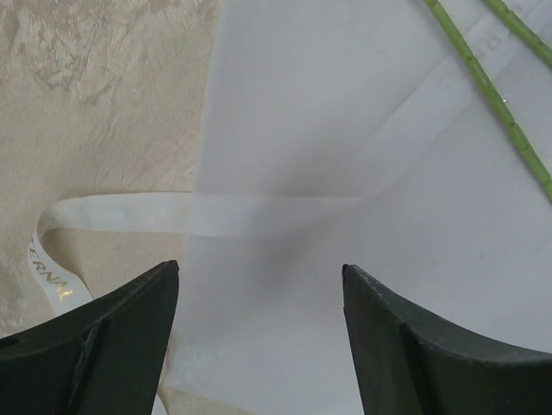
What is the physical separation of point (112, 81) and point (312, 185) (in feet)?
0.420

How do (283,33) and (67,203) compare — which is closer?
(283,33)

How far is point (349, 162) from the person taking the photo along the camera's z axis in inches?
7.76

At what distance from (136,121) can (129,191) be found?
0.042 meters

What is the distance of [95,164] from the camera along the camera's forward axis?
0.727 feet

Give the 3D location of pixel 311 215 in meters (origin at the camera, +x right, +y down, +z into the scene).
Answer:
(0.020, 0.004, 0.206)

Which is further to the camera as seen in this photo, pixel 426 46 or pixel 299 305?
pixel 299 305

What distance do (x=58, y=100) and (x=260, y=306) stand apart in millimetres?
172

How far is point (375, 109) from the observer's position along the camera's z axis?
19.0 cm

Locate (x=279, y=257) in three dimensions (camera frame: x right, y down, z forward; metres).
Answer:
(0.002, 0.029, 0.215)

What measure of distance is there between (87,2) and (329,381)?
0.261m

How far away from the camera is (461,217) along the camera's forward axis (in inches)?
7.62

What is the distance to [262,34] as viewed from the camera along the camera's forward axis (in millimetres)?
191

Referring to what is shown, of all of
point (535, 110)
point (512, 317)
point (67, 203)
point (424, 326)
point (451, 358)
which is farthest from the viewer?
point (67, 203)

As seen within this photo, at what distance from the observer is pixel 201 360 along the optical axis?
0.781 ft

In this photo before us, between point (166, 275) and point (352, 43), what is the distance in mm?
143

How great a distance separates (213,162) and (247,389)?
5.79 inches

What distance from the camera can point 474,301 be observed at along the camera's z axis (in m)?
0.202

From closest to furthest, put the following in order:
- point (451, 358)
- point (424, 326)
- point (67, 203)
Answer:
1. point (451, 358)
2. point (424, 326)
3. point (67, 203)

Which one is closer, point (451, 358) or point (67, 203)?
point (451, 358)

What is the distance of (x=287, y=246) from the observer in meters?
0.213

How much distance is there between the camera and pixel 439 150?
0.619ft

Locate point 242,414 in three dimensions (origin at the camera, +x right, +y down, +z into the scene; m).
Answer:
(-0.022, 0.137, 0.242)
